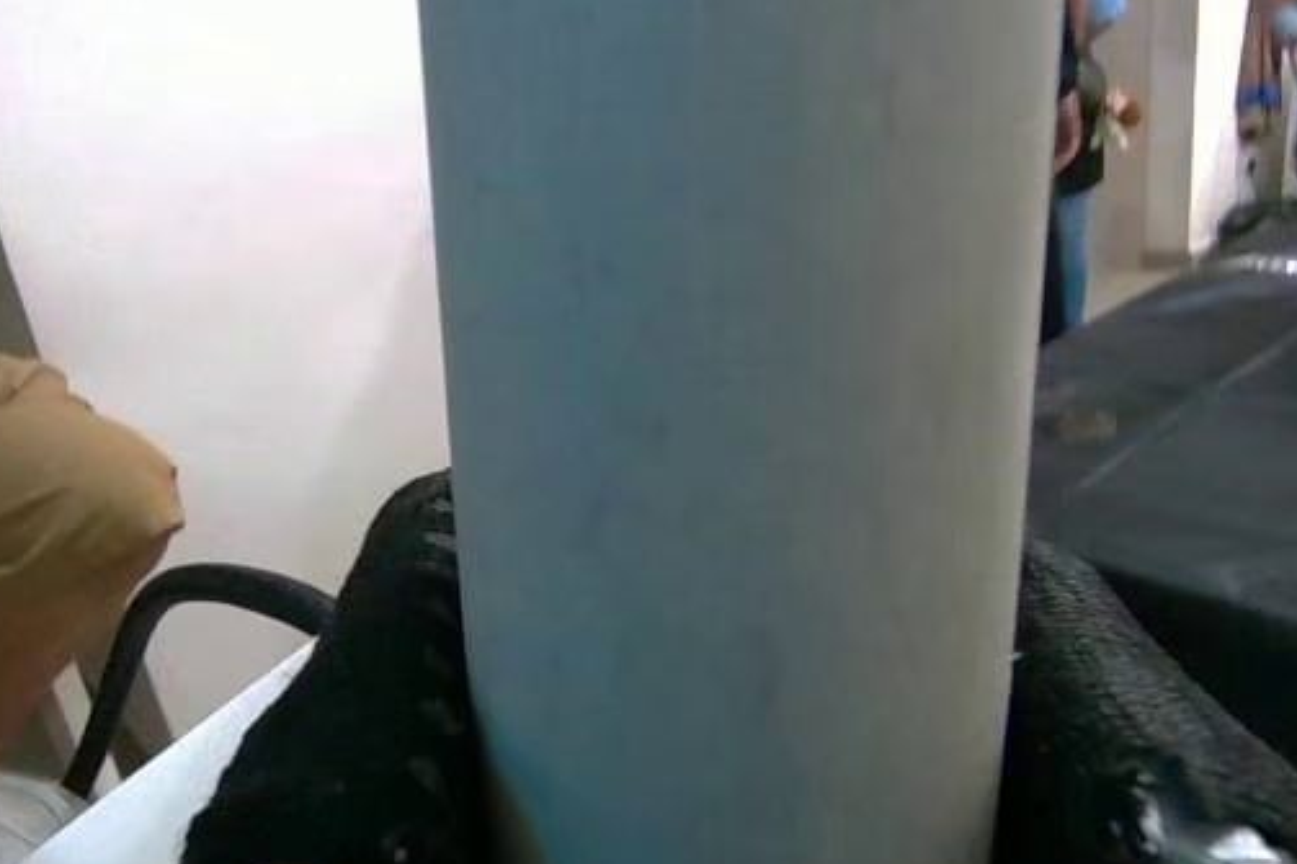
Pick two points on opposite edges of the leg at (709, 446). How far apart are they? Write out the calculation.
Actual size ≈ 3.3 cm
Edges: (452, 446), (1027, 446)
Size in pixels = 1027 − 452 = 575 px
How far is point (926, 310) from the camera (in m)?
0.053
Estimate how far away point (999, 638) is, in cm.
6.1
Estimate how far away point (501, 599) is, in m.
0.060
